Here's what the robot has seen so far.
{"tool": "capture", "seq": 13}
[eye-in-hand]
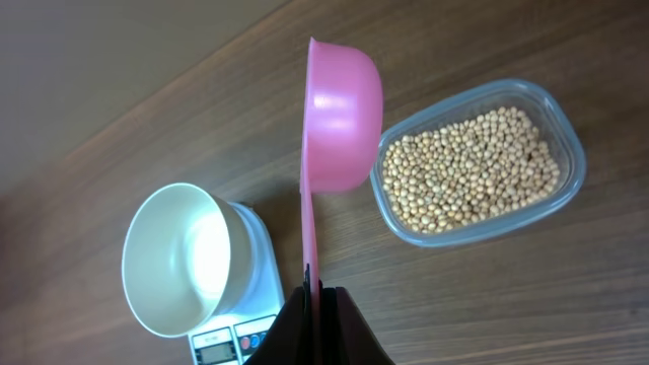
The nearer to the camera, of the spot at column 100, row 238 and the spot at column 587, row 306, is the spot at column 587, row 306.
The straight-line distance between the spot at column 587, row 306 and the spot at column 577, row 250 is 47 mm.
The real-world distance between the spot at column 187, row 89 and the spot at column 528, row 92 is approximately 504 mm.
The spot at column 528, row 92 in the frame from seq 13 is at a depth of 264 mm.
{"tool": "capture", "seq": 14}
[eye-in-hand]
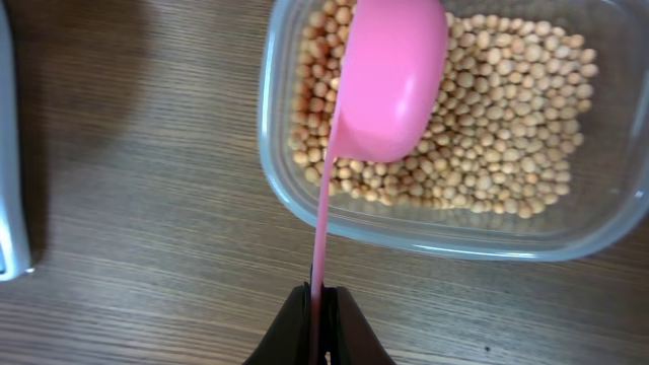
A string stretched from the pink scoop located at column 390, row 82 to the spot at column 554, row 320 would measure 211 mm.
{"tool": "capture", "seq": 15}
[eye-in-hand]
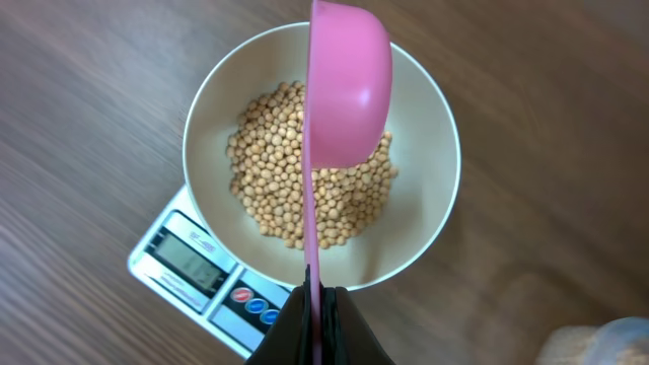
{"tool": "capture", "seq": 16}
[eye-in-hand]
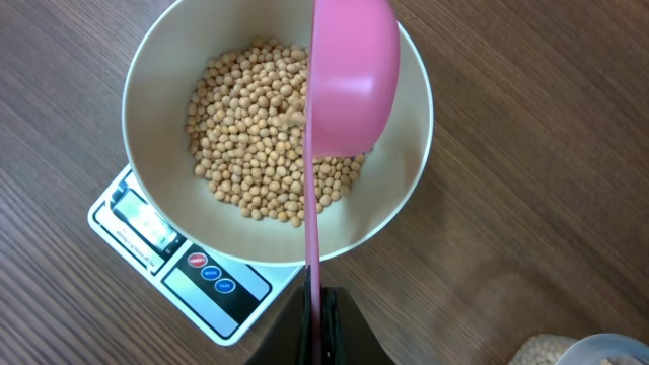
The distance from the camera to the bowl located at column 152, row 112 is 192 mm.
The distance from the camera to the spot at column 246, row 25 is 218 mm.
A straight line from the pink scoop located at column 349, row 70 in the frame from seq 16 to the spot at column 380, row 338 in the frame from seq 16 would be 233 mm long.
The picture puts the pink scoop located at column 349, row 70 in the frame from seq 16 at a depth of 101 mm.
